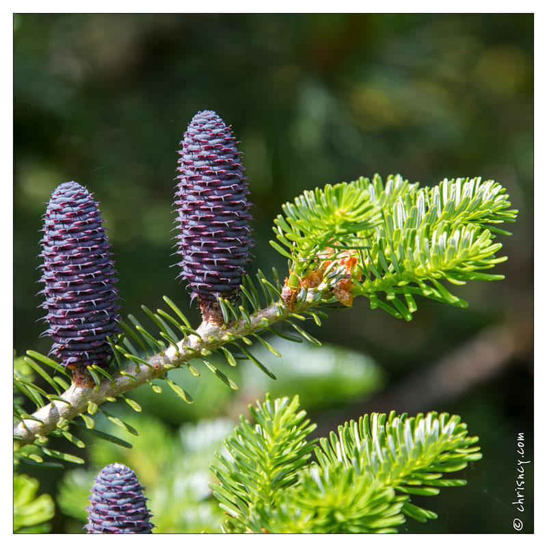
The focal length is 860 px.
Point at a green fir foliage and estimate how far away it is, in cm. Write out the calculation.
Pixel: (338, 474)
Edges: (211, 486), (480, 455)
Span in pixels = √((480 − 211)² + (486 − 455)²) = 271 px
True span ≈ 8.1 cm
Depth = focal length × true span / span in pixels = 860 × 8.1 / 271 = 25.7 cm
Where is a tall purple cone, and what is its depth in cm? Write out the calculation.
Pixel: (212, 212)
Edges: (208, 110), (214, 313)
Span in pixels = √((214 − 208)² + (313 − 110)²) = 203 px
True span ≈ 6.5 cm
Depth = focal length × true span / span in pixels = 860 × 6.5 / 203 = 27.5 cm
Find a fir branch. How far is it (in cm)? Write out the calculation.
Pixel: (149, 369)
Edges: (14, 433), (313, 293)
Span in pixels = √((313 − 14)² + (433 − 293)²) = 330 px
True span ≈ 10.8 cm
Depth = focal length × true span / span in pixels = 860 × 10.8 / 330 = 28.1 cm
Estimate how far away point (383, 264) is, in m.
0.274
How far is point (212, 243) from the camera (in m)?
0.275
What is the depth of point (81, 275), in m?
0.273
